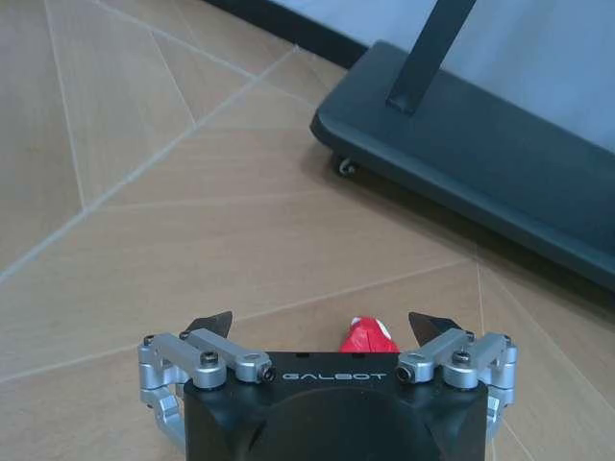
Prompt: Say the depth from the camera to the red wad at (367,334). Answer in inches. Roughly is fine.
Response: 12

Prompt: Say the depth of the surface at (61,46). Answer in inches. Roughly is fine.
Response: 20

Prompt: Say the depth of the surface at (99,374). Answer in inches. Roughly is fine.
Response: 10

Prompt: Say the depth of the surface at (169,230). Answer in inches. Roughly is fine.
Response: 14

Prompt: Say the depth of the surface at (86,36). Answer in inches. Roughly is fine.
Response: 21

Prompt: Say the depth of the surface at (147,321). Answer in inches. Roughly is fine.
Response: 11

